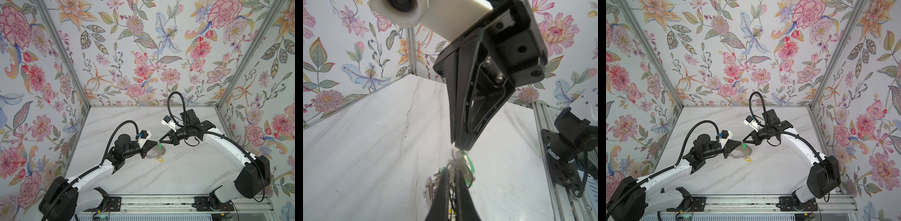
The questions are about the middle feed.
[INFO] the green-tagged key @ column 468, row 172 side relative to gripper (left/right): Right
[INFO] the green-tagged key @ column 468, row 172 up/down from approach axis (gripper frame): Up by 0.4 cm
